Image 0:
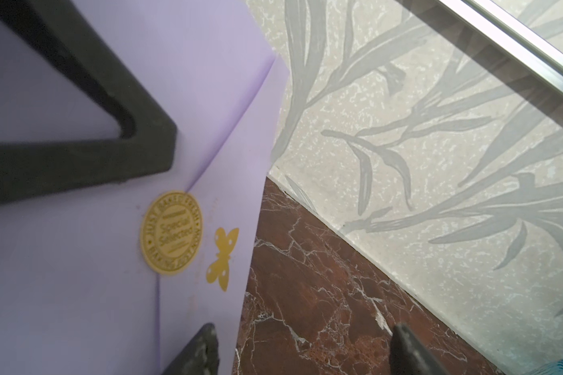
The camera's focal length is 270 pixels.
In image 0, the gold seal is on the left.
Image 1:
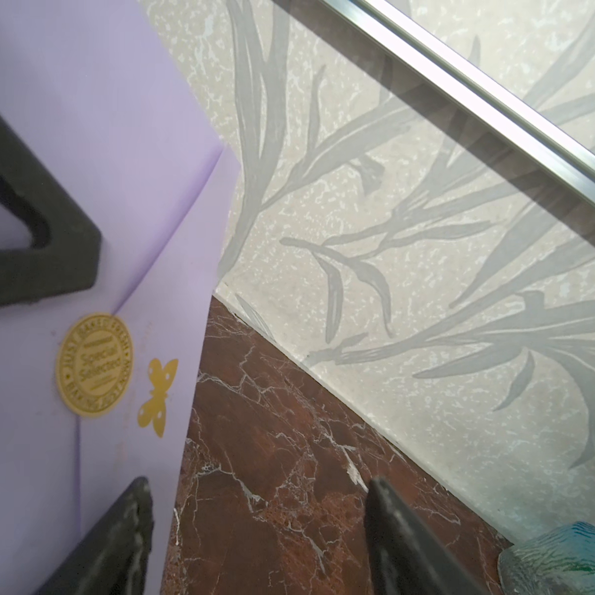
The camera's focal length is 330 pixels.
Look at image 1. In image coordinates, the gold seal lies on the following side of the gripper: left.
